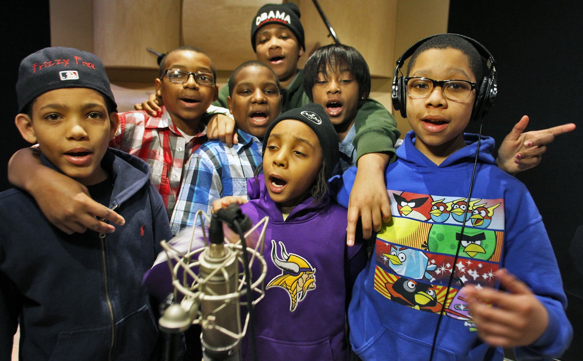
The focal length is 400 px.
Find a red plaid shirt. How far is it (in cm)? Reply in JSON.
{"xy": [159, 149], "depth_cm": 111.3}
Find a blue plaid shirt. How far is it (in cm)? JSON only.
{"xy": [214, 176], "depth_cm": 98.8}
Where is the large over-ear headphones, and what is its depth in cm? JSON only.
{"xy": [483, 86], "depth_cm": 73.2}
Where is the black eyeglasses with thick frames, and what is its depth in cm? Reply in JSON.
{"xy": [446, 86], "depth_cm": 73.4}
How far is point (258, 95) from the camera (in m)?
1.08
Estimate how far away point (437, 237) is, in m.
0.73
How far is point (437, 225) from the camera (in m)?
0.73
